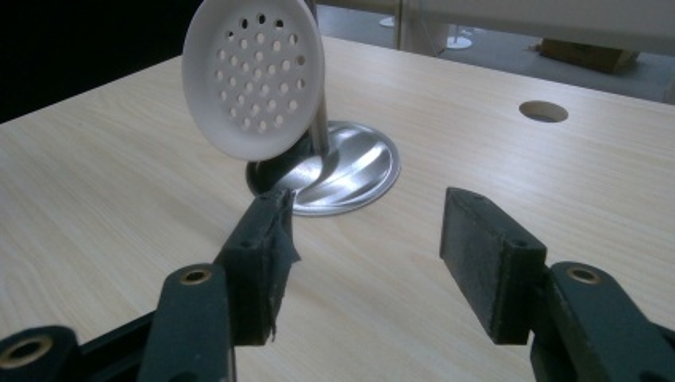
[request] Could you check if the spoon bowl located at <253, 75> is closer to the camera than 4 inches? Yes or no?
[reply] no
[request] Which one is farther, camera-wise: the surface at <247, 46> or the surface at <323, 347>?
[reply] That's the surface at <247, 46>.
[request] I need to know which of the surface at <70, 48> and the surface at <643, 110> is farther from the camera.
[reply] The more distant is the surface at <70, 48>.
[request] Which object, the surface at <553, 94> or the surface at <284, 217>, has more distance to the camera?
[reply] The surface at <553, 94> is more distant.
[request] How far does the surface at <191, 175> lie from the point of view of this shot (inches)? Round it.
[reply] Estimated at 13 inches.
